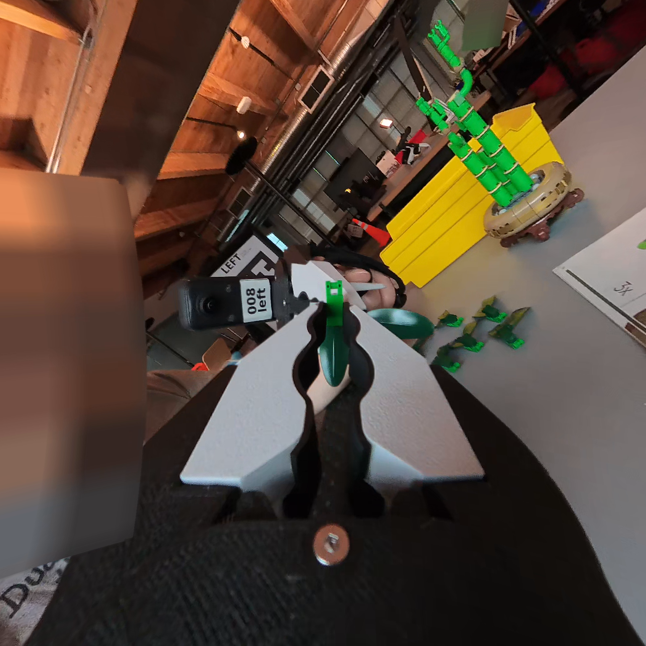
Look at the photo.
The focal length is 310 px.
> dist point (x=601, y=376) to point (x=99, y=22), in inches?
147.5 inches
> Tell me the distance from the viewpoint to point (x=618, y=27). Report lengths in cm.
245.7 centimetres
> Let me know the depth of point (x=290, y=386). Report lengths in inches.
3.4 inches
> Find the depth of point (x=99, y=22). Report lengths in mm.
2473 millimetres
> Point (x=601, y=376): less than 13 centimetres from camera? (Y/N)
N
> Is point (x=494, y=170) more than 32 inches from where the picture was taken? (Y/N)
N
